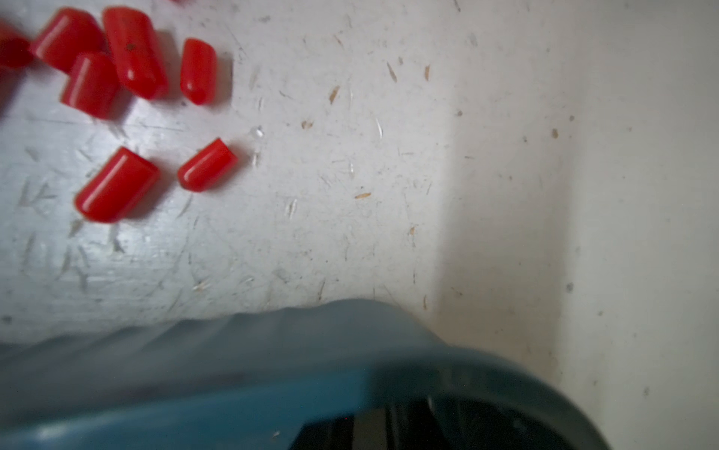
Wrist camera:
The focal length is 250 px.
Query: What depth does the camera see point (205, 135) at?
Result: about 8.9 centimetres
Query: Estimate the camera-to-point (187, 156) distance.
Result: about 8.8 centimetres
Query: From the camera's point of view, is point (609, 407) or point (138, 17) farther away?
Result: point (609, 407)
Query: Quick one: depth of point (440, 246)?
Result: about 11.2 centimetres
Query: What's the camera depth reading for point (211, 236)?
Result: about 9.0 centimetres
